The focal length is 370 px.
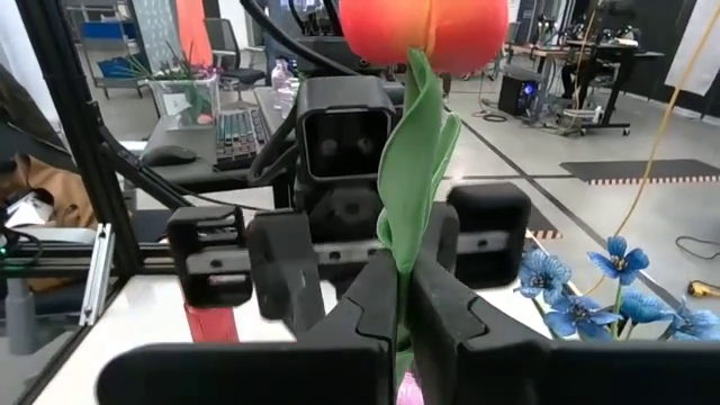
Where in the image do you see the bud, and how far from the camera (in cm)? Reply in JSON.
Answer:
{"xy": [422, 27], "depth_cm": 8.1}

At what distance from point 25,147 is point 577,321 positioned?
142.3 centimetres

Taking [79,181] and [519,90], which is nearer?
[79,181]

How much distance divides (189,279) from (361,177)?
10.1 centimetres

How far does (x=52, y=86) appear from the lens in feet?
1.516

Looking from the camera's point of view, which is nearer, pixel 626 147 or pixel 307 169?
pixel 307 169

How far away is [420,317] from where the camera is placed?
82 mm

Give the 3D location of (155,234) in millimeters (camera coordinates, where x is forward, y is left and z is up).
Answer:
(745, 428, -62)

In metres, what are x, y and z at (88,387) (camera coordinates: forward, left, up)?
(0.442, 0.338, -0.225)

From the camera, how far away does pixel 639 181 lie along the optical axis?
3.214m

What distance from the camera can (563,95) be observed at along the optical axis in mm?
4634

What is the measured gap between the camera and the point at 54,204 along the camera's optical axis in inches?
41.13

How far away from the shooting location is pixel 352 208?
188mm

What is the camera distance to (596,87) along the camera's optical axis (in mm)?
4417

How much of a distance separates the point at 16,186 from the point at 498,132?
14.266ft

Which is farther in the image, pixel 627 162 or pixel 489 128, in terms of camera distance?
pixel 489 128

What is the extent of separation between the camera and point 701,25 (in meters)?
3.908

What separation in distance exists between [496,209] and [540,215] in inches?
109.81
